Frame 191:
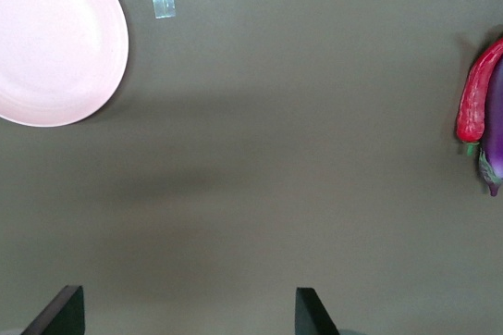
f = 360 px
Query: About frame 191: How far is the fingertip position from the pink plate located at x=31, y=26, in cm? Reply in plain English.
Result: roughly 37.1 cm
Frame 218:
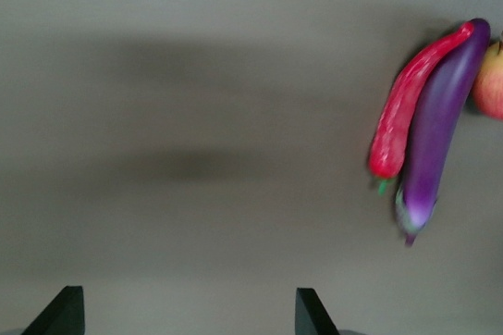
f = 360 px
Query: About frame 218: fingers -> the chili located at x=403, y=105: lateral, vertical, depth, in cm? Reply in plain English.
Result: 19.5 cm right, 9.9 cm up and 19.2 cm forward, relative to the hand.
